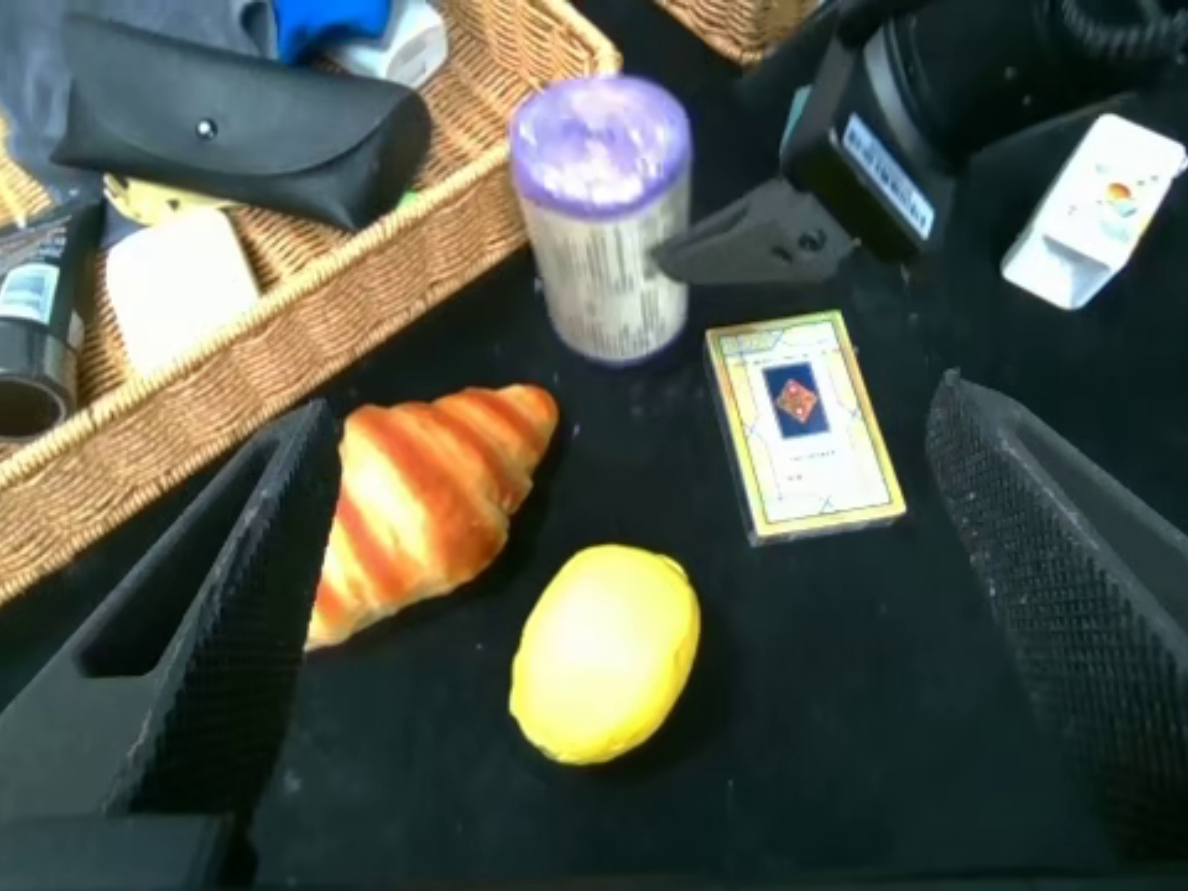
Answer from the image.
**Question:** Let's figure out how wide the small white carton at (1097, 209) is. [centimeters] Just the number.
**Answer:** 4.5

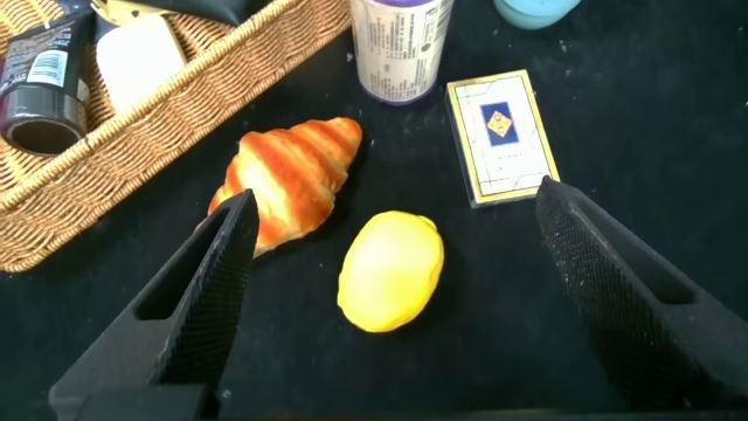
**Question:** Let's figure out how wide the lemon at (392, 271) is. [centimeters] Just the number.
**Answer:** 5.7

